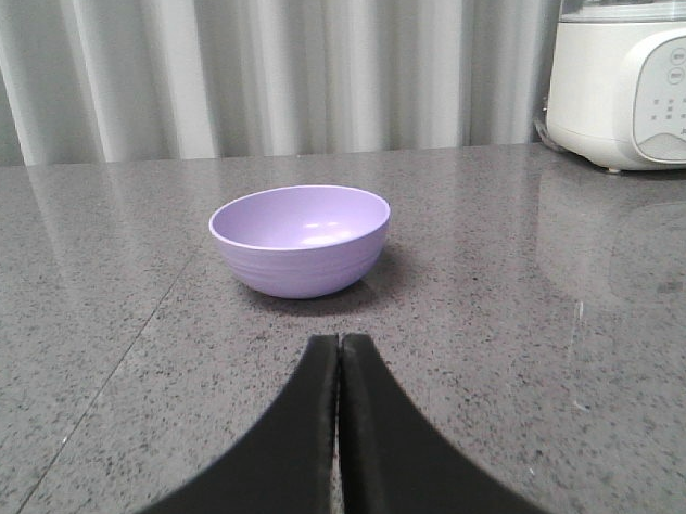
Operator: distance camera the surface at x=55, y=256
a: 49.4 cm
b: 77.2 cm
c: 120.8 cm
d: 31.5 cm
Robot: a
Operator: distance camera the surface at x=500, y=488
a: 6.6 cm
b: 11.6 cm
Robot: a
Operator: distance camera the surface at x=261, y=291
a: 20.9 cm
b: 37.5 cm
Robot: b
Operator: distance camera the surface at x=116, y=411
a: 68.5 cm
b: 29.5 cm
c: 44.9 cm
d: 19.3 cm
Robot: b
Operator: distance camera the surface at x=340, y=228
a: 111.6 cm
b: 44.5 cm
c: 70.5 cm
d: 28.1 cm
Robot: b
Operator: distance camera the surface at x=554, y=240
a: 46.7 cm
b: 365.4 cm
c: 184.0 cm
d: 92.7 cm
Robot: a
Operator: camera to the surface at x=617, y=363 distance pls
a: 30.8 cm
b: 17.9 cm
Robot: a
